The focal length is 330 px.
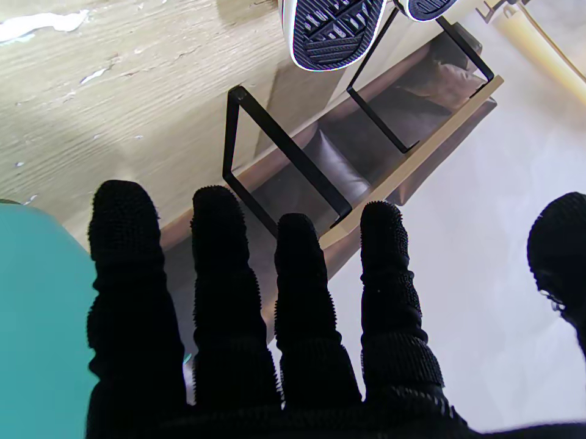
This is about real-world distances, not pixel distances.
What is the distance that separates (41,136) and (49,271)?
0.07 m

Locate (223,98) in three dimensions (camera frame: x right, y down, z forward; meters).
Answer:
(-0.063, -0.111, 0.306)

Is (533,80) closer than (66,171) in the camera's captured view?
No

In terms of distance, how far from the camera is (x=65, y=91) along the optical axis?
0.17 meters

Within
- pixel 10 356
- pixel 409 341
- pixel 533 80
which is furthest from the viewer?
pixel 533 80

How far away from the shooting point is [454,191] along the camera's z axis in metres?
0.60

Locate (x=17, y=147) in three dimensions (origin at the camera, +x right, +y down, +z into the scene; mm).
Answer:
(-149, -39, 181)

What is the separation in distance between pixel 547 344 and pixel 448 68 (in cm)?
57.8

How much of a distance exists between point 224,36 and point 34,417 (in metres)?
0.23

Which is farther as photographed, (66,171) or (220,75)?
(220,75)

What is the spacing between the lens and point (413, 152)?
339 mm

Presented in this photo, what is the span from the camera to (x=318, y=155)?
582 millimetres

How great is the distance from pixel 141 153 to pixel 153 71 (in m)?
0.09

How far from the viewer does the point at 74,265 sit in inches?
8.10

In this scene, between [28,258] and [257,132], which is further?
[257,132]

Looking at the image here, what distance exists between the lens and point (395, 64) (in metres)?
0.67

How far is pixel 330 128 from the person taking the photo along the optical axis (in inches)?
23.94

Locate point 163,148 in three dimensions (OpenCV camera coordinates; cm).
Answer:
(-11.5, -6.3, 29.7)

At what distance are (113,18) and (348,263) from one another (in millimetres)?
443

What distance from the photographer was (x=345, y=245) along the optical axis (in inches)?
21.19

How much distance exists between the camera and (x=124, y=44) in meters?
0.18

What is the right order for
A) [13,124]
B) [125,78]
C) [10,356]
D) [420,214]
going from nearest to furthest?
[10,356] → [13,124] → [125,78] → [420,214]

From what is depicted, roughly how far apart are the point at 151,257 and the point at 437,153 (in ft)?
2.08
